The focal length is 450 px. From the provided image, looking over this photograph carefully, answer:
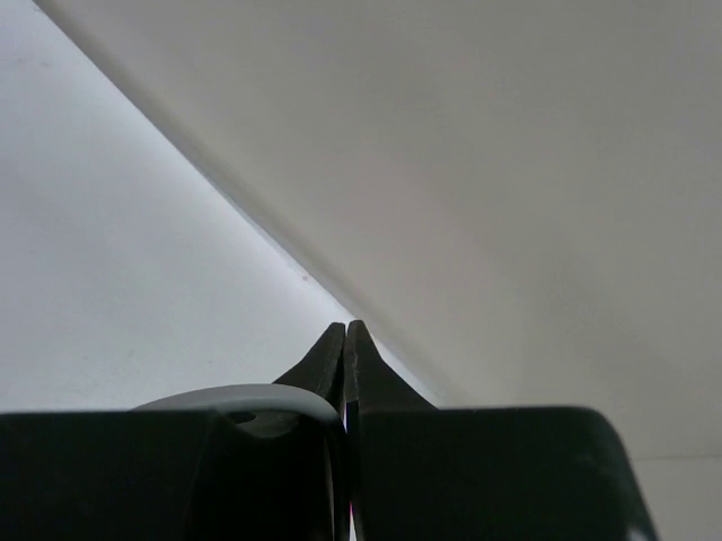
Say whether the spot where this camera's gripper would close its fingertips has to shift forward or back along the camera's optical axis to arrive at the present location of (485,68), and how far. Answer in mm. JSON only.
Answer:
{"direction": "forward", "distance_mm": 200}

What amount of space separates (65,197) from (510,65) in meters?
0.433

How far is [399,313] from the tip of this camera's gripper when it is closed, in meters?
0.453

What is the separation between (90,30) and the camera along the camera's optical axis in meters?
0.495

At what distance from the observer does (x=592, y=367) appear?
514 millimetres

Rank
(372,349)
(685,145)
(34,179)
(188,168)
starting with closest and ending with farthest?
(372,349), (685,145), (34,179), (188,168)

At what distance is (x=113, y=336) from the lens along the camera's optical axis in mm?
427

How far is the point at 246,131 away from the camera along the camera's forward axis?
0.497 meters

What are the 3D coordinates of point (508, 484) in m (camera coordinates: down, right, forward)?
(0.014, 0.010, 0.030)

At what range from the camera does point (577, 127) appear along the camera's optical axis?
35.1cm

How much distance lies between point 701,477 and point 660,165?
411 millimetres

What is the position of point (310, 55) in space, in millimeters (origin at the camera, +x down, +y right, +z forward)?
(-199, -48, 405)

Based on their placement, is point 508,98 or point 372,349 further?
point 508,98

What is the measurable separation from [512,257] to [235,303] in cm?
31.2

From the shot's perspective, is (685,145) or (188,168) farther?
(188,168)

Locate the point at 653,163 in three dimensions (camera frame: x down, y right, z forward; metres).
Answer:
(-0.086, 0.227, 0.345)

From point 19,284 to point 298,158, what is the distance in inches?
11.42

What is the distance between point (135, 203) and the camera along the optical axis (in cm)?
48.5

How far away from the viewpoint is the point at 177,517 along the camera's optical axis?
0.029 m

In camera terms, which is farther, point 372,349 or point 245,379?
point 245,379

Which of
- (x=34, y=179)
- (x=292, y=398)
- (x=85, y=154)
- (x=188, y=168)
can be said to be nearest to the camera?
(x=292, y=398)

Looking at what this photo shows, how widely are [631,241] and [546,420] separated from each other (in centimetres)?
42.8

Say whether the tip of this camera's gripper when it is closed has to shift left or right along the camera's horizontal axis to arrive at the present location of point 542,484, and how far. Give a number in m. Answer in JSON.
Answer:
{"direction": "right", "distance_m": 0.017}

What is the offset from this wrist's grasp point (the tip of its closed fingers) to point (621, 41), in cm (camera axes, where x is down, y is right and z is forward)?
(-17.9, 18.2, 15.3)

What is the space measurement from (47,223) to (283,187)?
9.50 inches

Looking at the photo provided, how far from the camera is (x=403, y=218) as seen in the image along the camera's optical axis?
48.5cm

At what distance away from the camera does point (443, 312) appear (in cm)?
55.8
